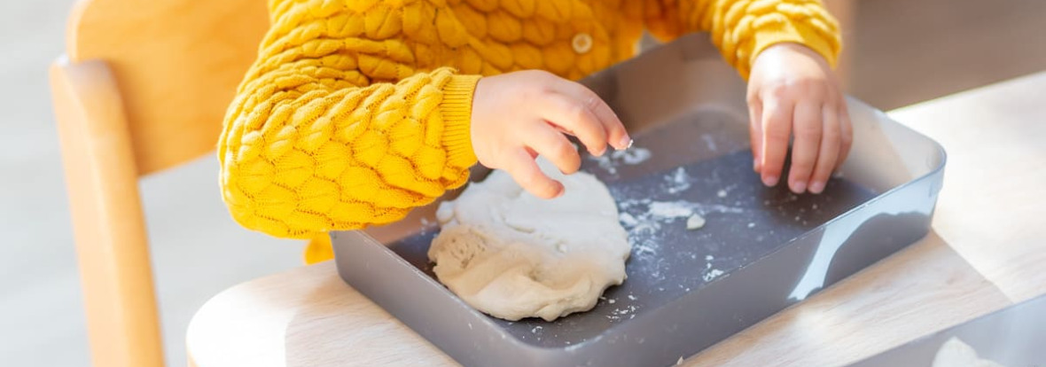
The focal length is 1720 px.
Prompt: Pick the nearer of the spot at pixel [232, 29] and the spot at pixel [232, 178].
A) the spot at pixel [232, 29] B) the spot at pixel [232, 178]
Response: B

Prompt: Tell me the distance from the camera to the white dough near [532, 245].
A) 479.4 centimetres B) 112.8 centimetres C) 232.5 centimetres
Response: B

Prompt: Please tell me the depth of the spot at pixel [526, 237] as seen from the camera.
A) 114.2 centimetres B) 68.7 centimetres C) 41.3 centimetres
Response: A

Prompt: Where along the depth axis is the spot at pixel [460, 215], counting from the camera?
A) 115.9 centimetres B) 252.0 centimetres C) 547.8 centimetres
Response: A

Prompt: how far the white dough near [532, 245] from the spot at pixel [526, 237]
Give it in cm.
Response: 1.6 centimetres

